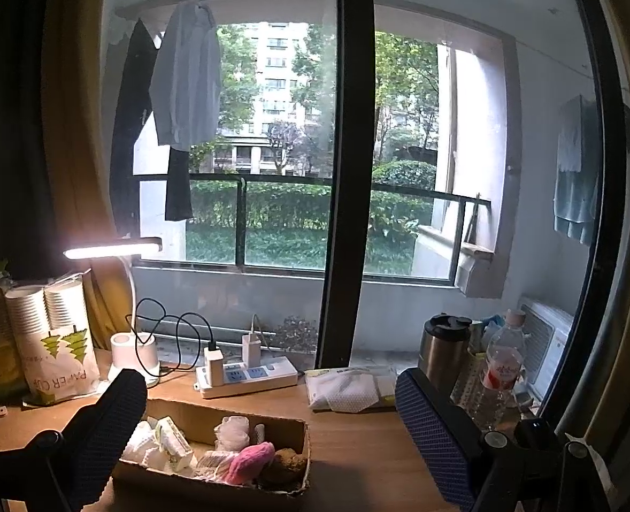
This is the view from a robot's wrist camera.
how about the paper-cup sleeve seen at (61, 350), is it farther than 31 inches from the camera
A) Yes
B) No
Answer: B
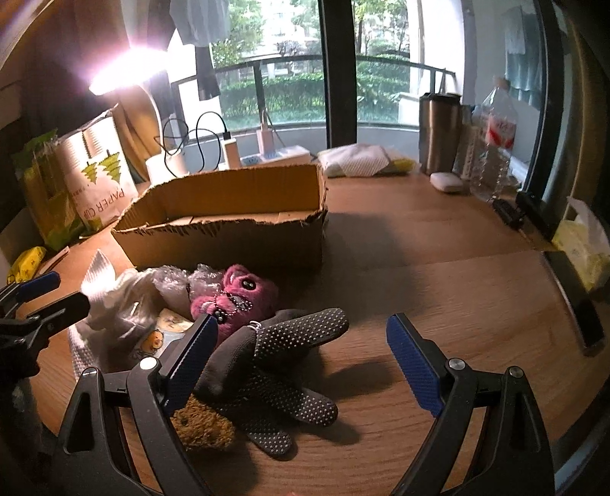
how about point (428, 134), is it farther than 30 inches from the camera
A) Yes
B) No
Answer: B
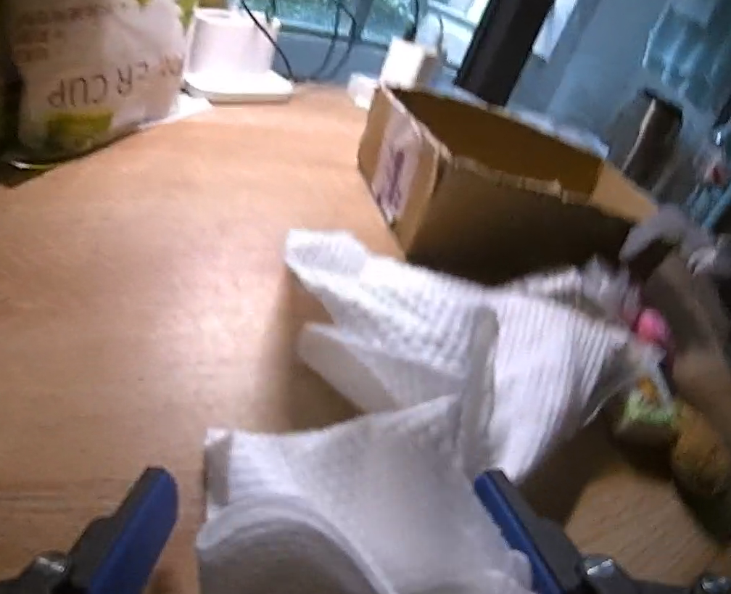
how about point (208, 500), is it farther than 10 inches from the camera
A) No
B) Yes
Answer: A
